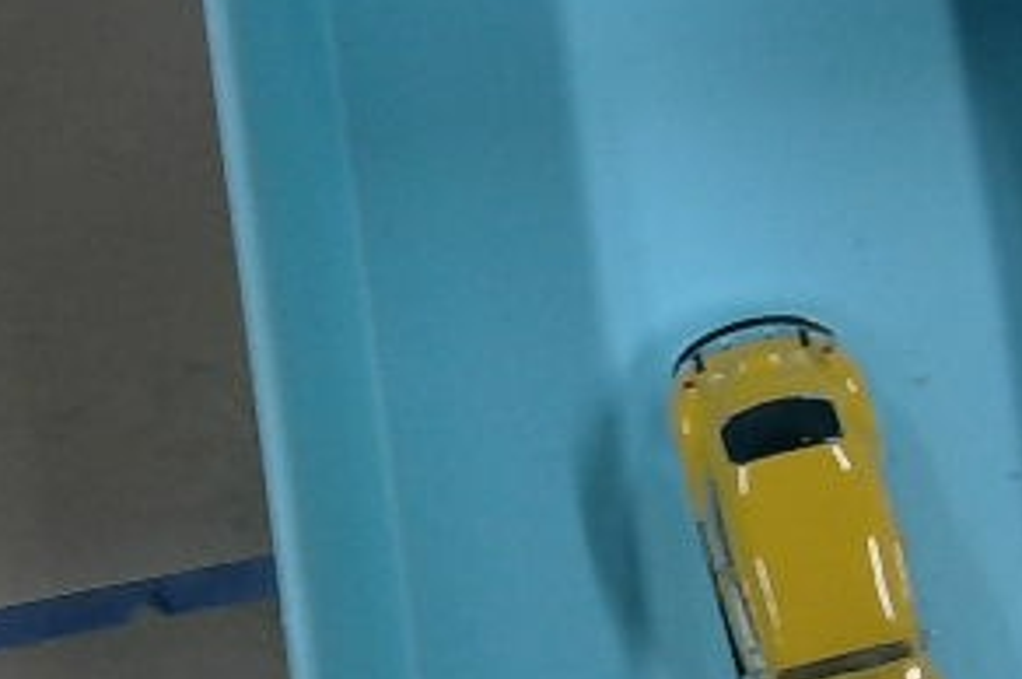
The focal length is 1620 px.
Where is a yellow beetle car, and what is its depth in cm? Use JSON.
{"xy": [778, 439], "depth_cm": 36.5}
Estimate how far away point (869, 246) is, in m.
0.404
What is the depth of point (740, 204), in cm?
40.5
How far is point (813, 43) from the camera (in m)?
0.408
